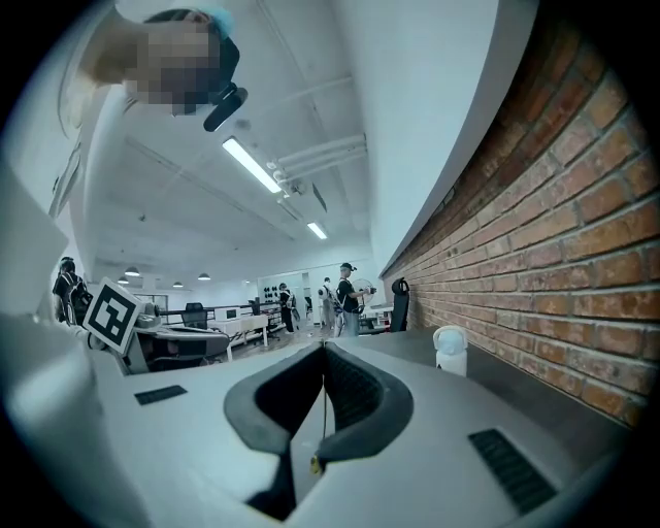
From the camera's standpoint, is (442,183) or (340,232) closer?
(442,183)

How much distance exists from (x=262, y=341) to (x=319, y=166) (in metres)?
4.146

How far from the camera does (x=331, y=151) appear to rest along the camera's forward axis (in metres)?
1.768

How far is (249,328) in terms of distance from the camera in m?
2.933

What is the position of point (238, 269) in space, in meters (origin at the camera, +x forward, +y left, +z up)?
(5.089, 3.177, -0.135)

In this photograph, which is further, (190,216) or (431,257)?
(190,216)

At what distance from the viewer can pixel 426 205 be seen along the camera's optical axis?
63.5 cm

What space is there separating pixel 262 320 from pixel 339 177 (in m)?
3.553

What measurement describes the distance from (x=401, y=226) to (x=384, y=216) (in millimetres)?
695

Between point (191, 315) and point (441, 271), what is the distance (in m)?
3.587

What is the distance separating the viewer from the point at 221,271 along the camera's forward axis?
16.363 feet

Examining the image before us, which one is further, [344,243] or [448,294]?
[344,243]

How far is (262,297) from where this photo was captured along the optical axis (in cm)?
498.5

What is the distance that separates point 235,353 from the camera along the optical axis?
9.132 feet

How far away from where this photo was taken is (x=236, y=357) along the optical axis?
8.401ft

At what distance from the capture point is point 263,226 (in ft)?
14.558

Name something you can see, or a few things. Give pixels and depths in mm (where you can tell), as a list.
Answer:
- white mug [450,351]: 304 mm
- spoon [312,464]

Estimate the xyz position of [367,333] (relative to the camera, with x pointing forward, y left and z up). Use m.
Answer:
(1.302, -0.349, -0.604)
